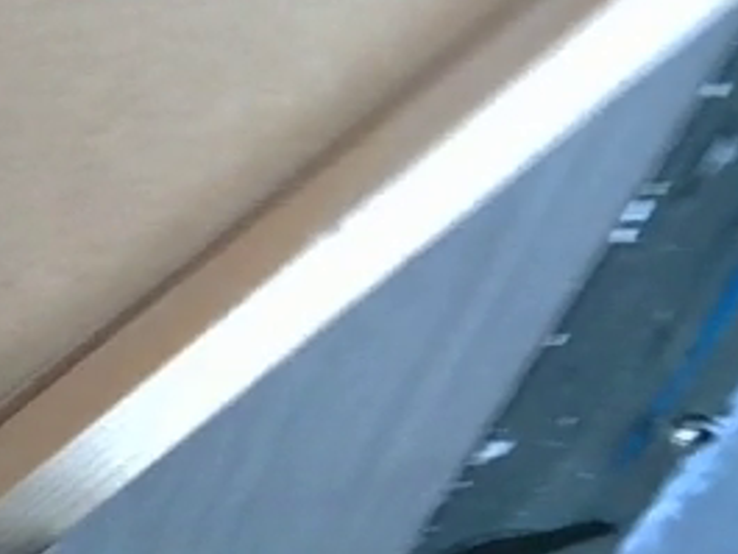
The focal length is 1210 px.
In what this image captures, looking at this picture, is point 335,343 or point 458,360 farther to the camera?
point 458,360

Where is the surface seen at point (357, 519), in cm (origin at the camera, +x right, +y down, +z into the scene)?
(-0.2, 4.7, 23.4)

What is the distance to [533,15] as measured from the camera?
0.603 feet

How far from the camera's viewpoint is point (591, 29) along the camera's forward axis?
7.25 inches

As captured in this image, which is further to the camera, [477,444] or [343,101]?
[477,444]

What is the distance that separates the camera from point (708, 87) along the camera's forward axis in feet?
0.72

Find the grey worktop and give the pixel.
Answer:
[410,430]

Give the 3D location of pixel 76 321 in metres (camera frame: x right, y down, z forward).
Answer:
(-0.037, 0.005, 0.150)

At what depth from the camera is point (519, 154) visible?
7.36 inches

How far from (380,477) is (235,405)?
5.8 cm

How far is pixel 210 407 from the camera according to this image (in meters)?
0.16

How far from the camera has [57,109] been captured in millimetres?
131

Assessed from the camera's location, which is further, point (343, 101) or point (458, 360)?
point (458, 360)

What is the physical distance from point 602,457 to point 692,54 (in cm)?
12.0

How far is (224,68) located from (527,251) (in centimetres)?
8.0

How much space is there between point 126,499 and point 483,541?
12.8cm

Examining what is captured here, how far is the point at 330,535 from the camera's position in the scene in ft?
0.76

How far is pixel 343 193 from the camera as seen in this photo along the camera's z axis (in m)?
0.17
